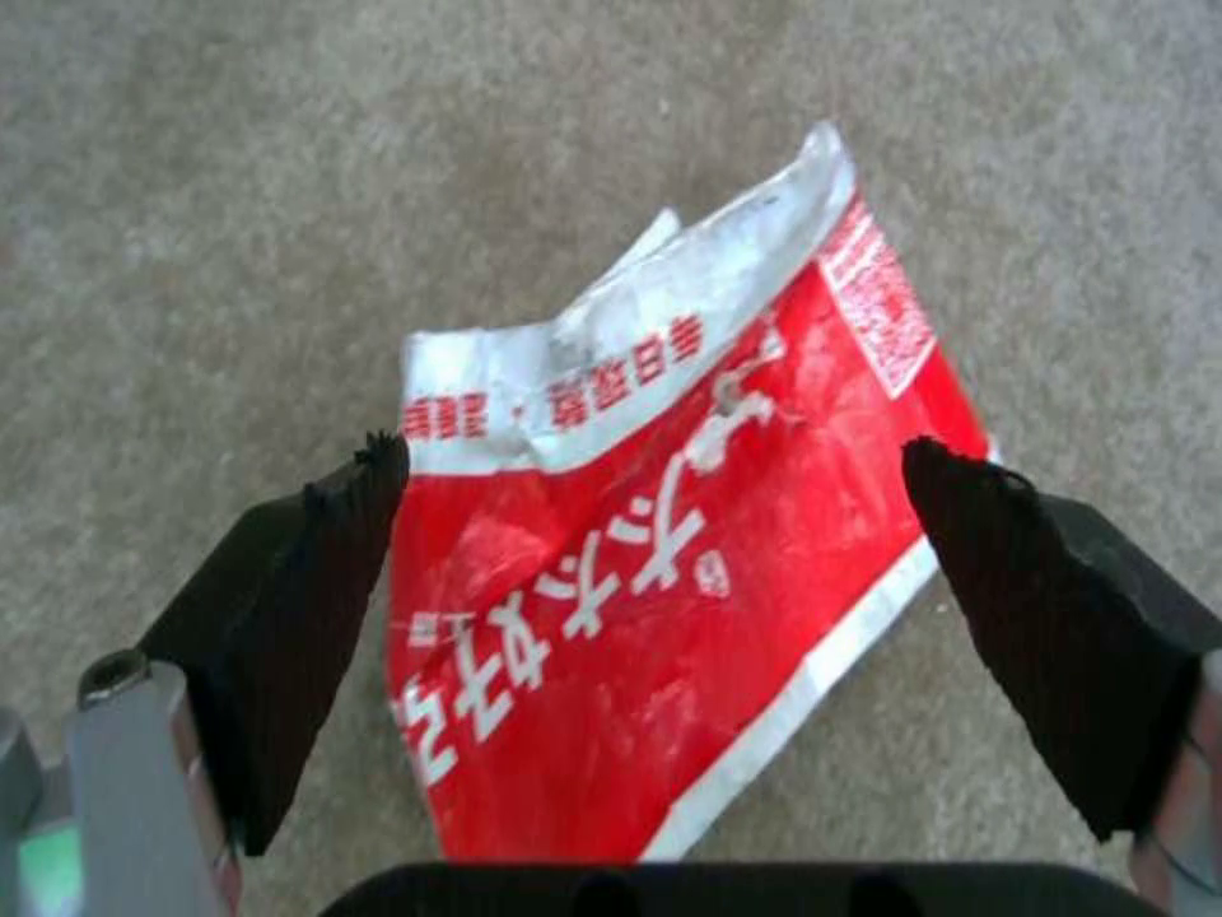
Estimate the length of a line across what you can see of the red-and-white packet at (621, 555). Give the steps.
Actual size ≈ 15.0 cm
Edges: (387, 676), (956, 383)
Size in pixels = √((956 − 387)² + (676 − 383)²) = 640 px
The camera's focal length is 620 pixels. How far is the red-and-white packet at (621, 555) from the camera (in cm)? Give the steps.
Distance = focal length × actual size ÷ size in pixels = 620 × 15.0 ÷ 640 = 14.5 cm
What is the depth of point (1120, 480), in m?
0.189
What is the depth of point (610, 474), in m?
0.124
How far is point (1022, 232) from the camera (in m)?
0.211
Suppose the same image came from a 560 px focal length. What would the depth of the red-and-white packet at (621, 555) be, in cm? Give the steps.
Distance = focal length × actual size ÷ size in pixels = 560 × 15.0 ÷ 640 = 13.1 cm
